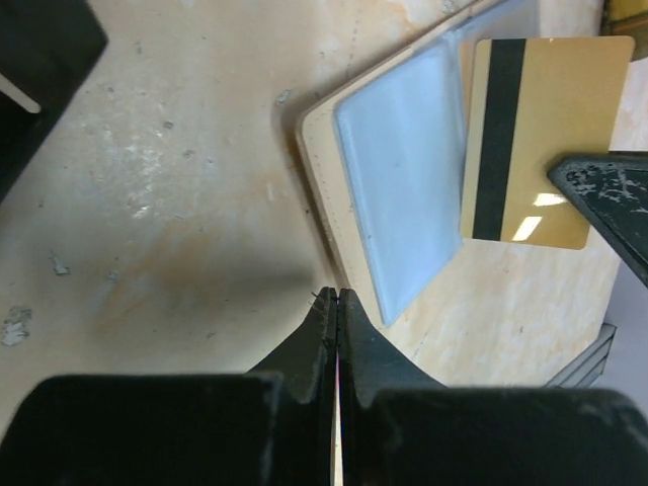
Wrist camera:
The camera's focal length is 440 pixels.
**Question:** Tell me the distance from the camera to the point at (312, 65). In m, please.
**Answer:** about 0.129 meters

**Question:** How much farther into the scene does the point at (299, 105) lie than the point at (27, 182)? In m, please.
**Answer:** about 0.040 meters

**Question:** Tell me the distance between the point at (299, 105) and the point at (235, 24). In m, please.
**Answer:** about 0.029 meters

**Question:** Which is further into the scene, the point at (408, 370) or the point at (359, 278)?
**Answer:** the point at (359, 278)

